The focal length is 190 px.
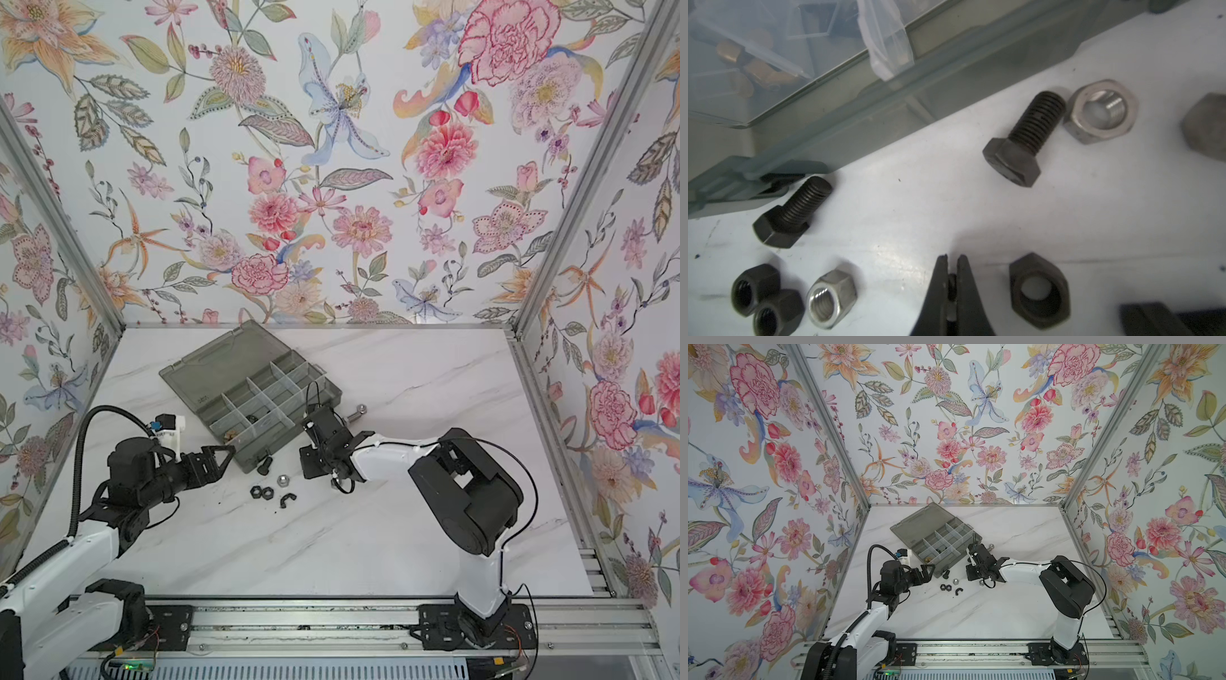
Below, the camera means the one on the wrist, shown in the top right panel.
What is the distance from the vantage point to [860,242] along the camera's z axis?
0.386 ft

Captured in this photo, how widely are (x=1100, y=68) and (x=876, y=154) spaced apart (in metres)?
0.131

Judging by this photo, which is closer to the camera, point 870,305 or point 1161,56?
point 1161,56

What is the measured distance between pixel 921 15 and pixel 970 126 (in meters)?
0.070

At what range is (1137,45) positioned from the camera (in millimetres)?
90

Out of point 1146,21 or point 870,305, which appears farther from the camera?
point 870,305

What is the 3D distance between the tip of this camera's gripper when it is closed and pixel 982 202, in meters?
0.034

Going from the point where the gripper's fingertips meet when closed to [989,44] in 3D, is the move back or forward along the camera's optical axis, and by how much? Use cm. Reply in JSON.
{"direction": "back", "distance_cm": 3.4}

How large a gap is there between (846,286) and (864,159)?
71 mm

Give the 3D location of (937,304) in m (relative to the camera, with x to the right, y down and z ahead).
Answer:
(-0.004, 0.046, 0.064)

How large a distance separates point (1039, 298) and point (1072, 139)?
7.4 centimetres

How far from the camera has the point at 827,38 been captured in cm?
10.7

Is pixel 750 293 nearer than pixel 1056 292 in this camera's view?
No

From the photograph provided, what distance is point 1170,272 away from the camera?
0.263 feet

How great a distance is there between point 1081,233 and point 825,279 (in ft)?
0.459

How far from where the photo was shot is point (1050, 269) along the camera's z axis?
0.264ft

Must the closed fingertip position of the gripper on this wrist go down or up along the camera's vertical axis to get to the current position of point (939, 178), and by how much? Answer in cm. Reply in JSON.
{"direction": "up", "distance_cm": 4.0}

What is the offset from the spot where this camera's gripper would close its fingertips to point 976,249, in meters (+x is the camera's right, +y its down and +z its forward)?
(0.016, -0.005, 0.006)

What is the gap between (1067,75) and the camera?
0.317 feet

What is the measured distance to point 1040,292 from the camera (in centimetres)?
9.1

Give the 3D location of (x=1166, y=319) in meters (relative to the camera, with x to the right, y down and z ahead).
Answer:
(0.077, 0.054, 0.067)

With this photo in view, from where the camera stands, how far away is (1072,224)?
91 mm

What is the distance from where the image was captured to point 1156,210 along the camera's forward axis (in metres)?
0.083

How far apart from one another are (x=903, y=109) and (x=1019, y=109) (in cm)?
6.1

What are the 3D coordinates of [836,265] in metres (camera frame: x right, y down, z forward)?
(-0.072, 0.064, 0.120)
